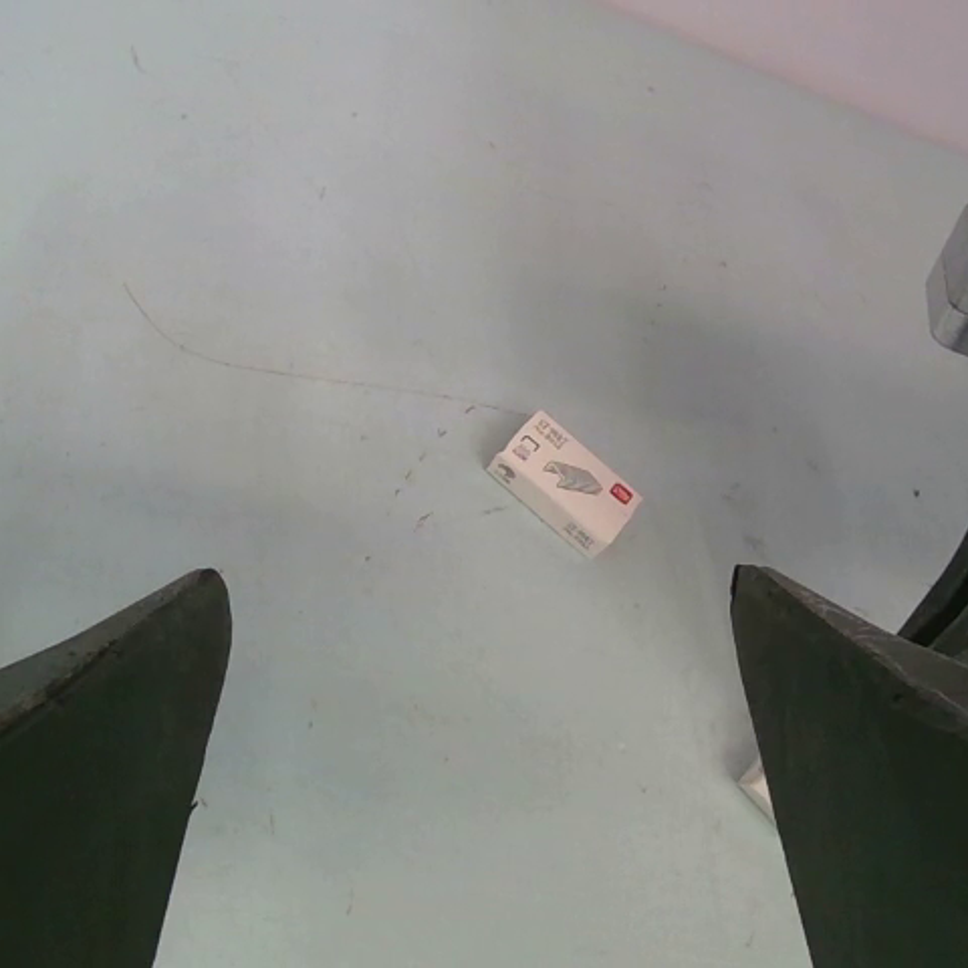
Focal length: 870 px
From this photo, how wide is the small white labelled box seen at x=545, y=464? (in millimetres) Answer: Roughly 32 millimetres.
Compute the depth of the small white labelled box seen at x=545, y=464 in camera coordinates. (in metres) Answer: Roughly 0.331 metres.
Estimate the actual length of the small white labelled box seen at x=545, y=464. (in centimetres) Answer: Roughly 5.3 centimetres.
